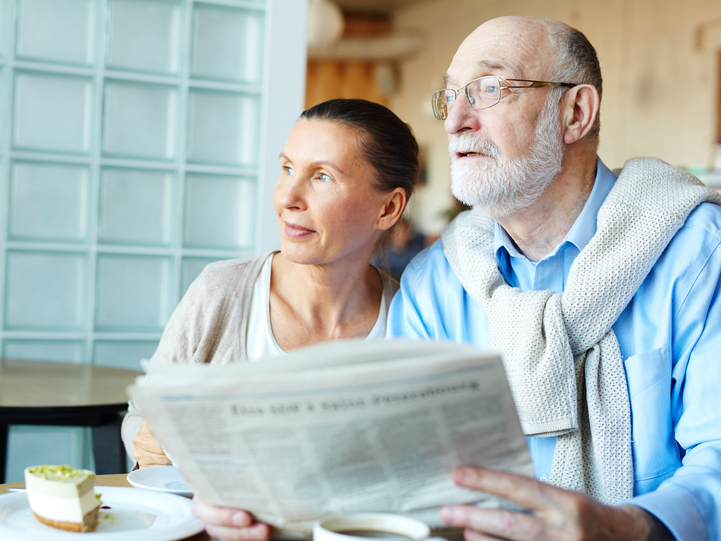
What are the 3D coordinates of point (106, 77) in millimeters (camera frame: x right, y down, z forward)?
(-889, -674, 2522)

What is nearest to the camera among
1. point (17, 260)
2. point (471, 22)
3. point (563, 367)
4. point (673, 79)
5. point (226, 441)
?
point (226, 441)

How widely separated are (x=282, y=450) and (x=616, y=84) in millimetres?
6618

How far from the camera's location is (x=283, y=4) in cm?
268

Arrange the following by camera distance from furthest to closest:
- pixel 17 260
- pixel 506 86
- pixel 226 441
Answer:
pixel 17 260 → pixel 506 86 → pixel 226 441

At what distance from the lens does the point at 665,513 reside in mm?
849

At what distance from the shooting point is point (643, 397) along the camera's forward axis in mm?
1124

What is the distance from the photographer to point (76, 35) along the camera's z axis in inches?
98.1

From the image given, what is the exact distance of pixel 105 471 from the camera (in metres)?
1.97

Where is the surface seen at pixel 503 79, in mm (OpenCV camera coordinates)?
(261, -350, 1316)

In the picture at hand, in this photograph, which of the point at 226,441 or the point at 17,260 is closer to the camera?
the point at 226,441

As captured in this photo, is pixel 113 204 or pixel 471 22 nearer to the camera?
pixel 113 204

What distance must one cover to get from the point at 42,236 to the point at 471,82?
1744 mm

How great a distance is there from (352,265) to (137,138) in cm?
130

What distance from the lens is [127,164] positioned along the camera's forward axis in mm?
2559

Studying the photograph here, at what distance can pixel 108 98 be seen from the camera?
253 cm

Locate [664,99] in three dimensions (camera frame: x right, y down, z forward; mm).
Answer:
(2544, -1429, 6034)

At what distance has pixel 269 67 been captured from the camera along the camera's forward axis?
2684 mm

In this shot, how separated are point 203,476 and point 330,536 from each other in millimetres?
149

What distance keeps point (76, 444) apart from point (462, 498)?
2222 mm

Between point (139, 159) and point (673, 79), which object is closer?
point (139, 159)

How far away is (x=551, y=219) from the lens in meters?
1.36

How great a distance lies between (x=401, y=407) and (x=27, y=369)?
186cm
